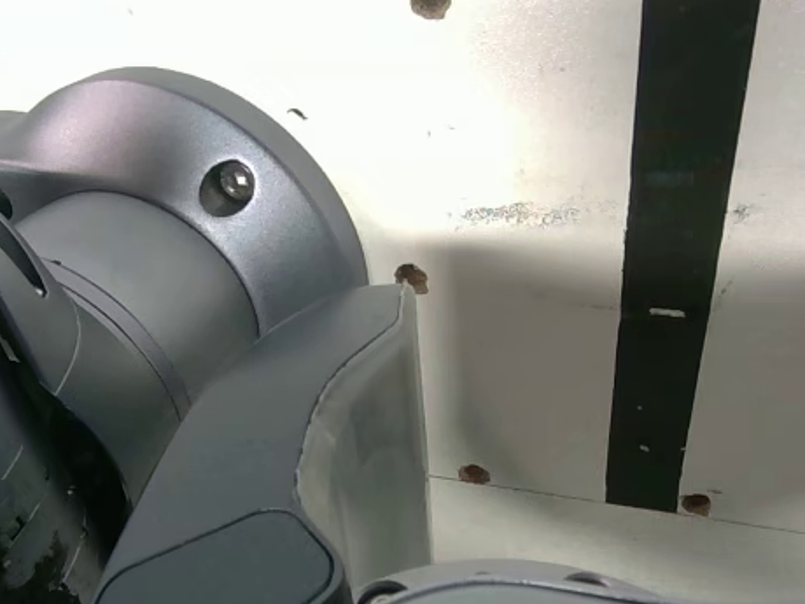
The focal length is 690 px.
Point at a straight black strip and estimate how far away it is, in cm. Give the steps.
Pixel: (685, 196)
Edges: (628, 211), (724, 224)
Apparent span = √((724 − 628)² + (224 − 211)²) = 97 px
True span ≈ 2.0 cm
Distance from the camera = focal length × true span ÷ apparent span = 690 × 2.0 ÷ 97 = 14.2 cm
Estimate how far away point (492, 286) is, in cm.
17.0
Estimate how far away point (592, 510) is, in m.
0.207
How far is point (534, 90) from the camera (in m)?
0.140
